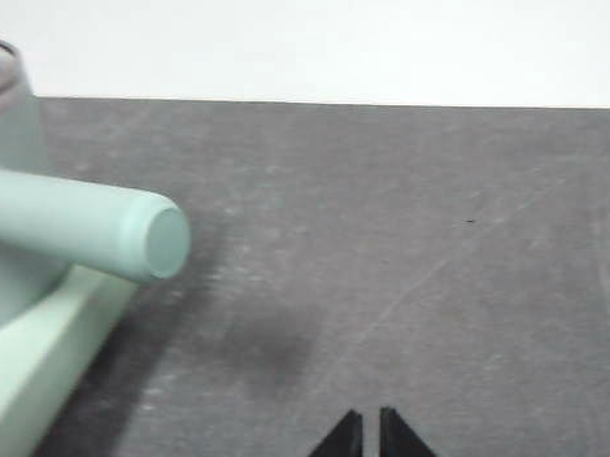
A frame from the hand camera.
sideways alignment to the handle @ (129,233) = 7.9 cm left
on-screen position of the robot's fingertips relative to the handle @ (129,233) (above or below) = below
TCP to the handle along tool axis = 8.2 cm
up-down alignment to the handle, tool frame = 2.0 cm up
